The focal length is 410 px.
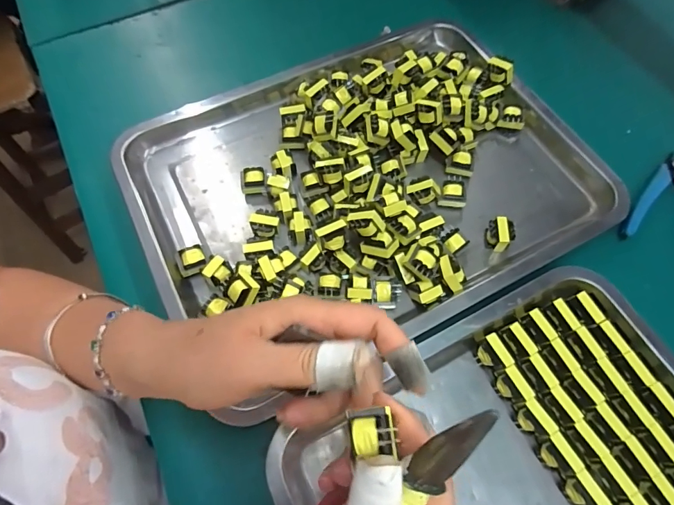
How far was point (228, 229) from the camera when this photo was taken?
0.36m

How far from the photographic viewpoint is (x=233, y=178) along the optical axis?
1.270 ft

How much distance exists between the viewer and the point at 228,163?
1.291ft

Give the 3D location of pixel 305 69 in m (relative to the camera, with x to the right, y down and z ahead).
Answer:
(-0.033, -0.189, 0.424)

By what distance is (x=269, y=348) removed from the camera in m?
0.19

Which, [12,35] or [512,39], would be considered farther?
[12,35]

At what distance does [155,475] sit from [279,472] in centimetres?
12.0

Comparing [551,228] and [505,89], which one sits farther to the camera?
[505,89]

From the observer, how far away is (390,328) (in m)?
0.21

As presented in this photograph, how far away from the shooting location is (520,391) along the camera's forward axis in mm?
286

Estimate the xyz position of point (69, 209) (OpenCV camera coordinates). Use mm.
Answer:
(-778, -124, 1192)

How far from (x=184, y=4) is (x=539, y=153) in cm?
44.2

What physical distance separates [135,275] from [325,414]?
0.20m

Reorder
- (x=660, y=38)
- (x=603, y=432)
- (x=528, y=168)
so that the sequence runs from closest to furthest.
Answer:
1. (x=603, y=432)
2. (x=528, y=168)
3. (x=660, y=38)

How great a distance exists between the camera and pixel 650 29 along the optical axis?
1.534ft

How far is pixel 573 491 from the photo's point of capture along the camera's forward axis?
26.9 cm

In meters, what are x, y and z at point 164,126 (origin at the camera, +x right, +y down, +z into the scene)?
(-0.163, -0.119, 0.389)

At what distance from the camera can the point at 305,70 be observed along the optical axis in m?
0.42

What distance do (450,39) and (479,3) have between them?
153 millimetres

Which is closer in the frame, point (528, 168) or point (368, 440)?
point (368, 440)

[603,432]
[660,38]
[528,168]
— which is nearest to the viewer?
[603,432]

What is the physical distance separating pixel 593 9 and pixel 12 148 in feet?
4.80

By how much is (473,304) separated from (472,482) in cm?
12.1
